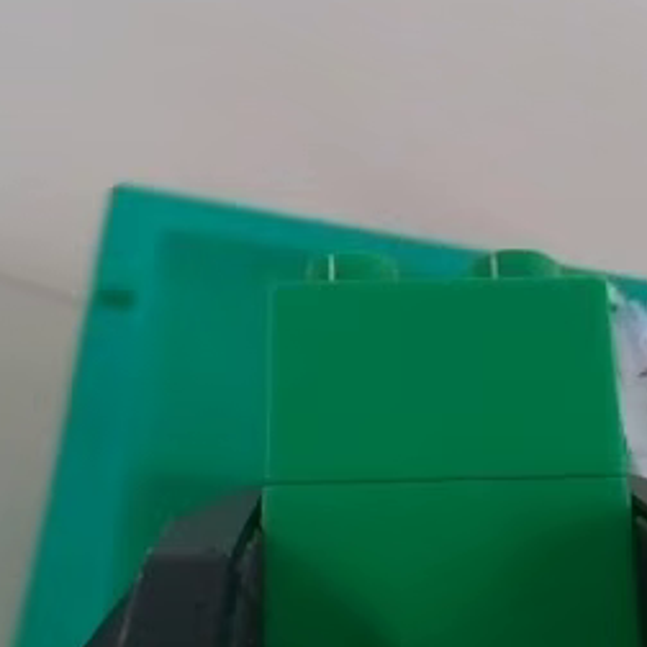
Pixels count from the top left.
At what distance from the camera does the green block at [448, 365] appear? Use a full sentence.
From the viewpoint of this photo, the green block at [448, 365] is 88 millimeters away.
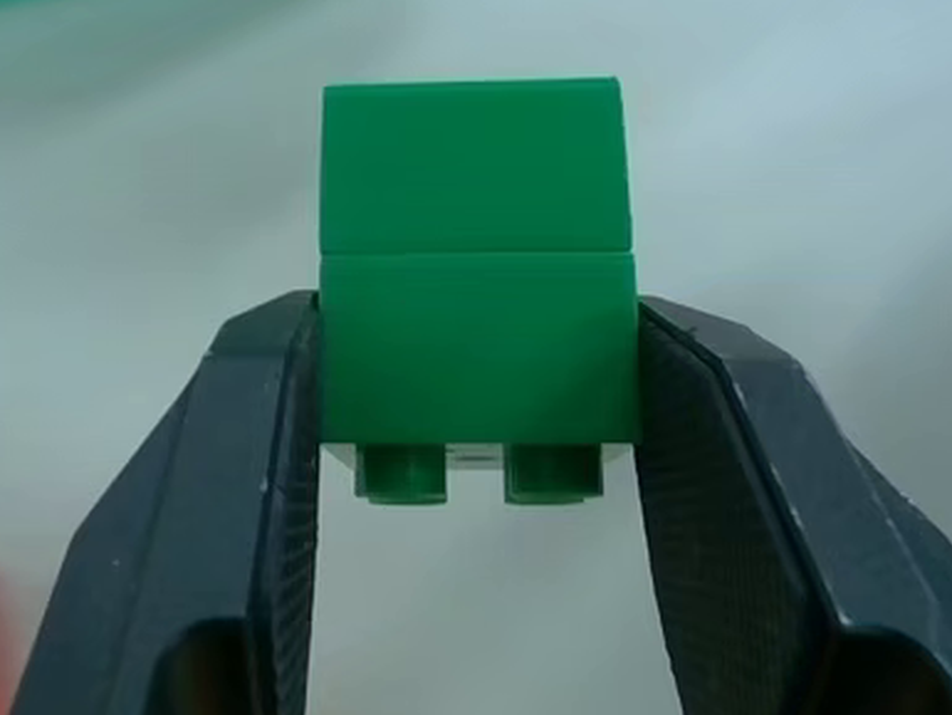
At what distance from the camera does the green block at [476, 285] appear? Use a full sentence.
From the viewpoint of this photo, the green block at [476, 285] is 93 millimeters away.
